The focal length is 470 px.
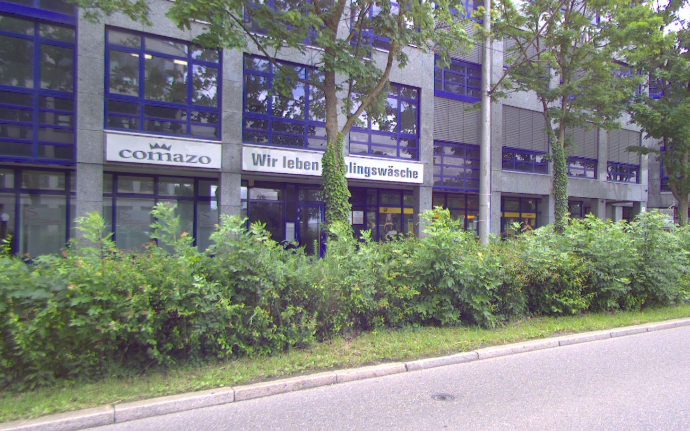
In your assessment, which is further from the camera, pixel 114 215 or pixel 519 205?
pixel 519 205

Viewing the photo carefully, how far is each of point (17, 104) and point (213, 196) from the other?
6.11m

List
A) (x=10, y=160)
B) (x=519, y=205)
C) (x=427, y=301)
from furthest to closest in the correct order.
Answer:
(x=519, y=205)
(x=10, y=160)
(x=427, y=301)

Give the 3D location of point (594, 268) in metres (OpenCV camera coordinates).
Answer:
(4.28, 0.88, 7.67)

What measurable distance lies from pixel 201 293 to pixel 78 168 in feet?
33.4

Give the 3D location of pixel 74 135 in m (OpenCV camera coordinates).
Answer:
(-7.16, -2.04, 13.02)

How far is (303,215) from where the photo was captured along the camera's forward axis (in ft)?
73.2

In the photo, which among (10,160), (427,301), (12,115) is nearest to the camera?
(427,301)

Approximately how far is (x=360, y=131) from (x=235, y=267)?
490 inches

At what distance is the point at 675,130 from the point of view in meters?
17.0

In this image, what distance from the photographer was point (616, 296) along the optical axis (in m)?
8.27

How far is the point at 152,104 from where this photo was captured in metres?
14.0

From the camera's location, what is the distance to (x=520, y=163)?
20.8 meters

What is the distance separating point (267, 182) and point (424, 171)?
20.0 ft

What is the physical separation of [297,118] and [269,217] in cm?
407

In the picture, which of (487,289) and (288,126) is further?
(288,126)

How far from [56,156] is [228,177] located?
4492 millimetres

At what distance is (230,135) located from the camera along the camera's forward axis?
1475 centimetres

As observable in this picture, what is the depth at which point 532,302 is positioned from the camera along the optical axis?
25.0ft

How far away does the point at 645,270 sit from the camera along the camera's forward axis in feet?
26.6

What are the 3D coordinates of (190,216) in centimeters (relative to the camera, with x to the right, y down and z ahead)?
(-542, 3, 1687)

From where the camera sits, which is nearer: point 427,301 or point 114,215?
point 427,301

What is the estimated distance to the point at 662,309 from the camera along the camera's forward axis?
26.6 ft
